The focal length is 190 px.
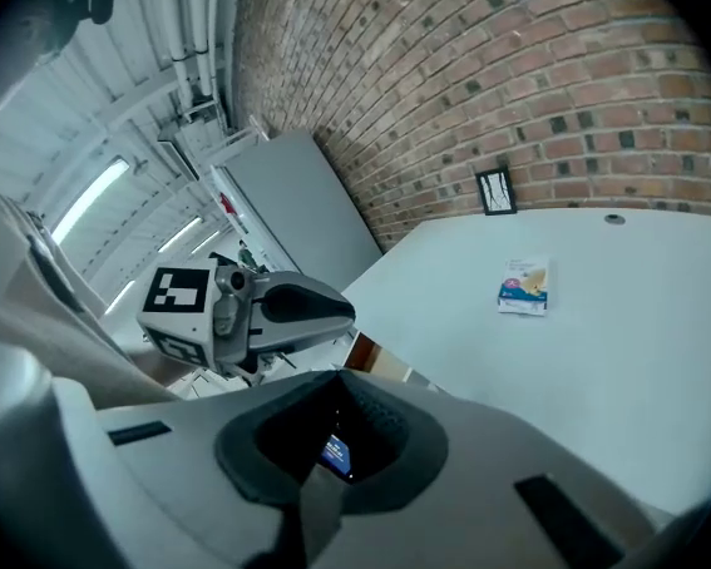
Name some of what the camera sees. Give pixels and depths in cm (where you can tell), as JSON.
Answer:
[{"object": "drawer", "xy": [364, 354], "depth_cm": 75.4}, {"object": "packet", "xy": [522, 287]}]

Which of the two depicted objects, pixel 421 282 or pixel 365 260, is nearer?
pixel 421 282

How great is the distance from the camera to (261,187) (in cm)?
80.1

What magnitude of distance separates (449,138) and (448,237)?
343 mm

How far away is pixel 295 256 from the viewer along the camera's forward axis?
3.075ft

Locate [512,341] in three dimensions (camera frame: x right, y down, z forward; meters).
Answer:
(0.252, 0.091, 0.254)

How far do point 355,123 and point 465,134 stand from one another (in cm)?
50.4

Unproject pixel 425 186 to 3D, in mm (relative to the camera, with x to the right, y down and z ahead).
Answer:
(298, -409, 724)

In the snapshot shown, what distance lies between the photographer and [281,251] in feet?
2.962

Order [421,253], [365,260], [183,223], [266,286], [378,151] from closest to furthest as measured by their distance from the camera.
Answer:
[266,286]
[421,253]
[378,151]
[365,260]
[183,223]

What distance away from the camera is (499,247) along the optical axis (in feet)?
1.427

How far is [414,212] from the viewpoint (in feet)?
2.865

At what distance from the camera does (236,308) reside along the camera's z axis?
6.02 inches

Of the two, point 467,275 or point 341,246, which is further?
point 341,246

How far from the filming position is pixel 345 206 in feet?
3.425

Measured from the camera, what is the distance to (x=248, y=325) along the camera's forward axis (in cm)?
15.8

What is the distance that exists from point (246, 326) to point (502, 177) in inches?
29.11

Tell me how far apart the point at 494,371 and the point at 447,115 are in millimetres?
709
